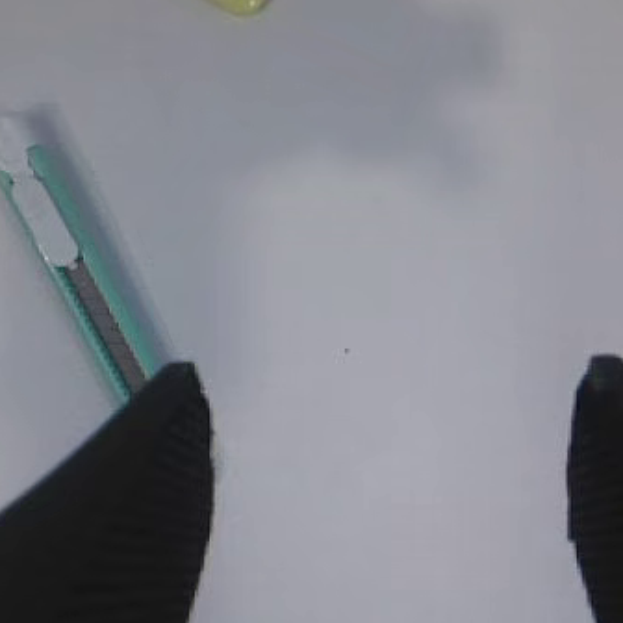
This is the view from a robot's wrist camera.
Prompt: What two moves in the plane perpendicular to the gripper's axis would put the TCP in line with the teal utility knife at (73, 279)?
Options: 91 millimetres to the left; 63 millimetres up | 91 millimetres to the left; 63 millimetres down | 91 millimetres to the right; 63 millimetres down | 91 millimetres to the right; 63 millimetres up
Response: 91 millimetres to the left; 63 millimetres down

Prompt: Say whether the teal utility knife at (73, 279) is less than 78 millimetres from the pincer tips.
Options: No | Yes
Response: No

